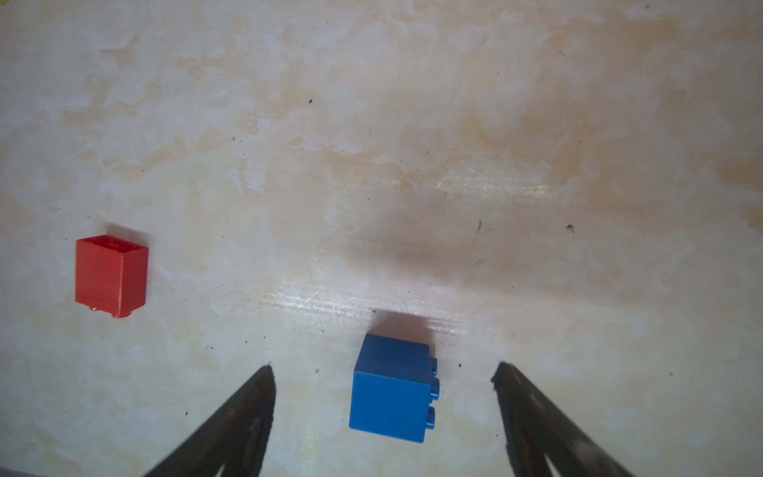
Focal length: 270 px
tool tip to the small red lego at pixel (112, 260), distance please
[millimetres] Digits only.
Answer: 175
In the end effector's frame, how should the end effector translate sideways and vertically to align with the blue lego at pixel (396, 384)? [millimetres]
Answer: right 7 and down 35
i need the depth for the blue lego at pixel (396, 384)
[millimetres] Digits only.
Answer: 130
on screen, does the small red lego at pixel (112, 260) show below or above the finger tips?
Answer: Above
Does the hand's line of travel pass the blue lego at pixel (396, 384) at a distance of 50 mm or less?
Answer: Yes
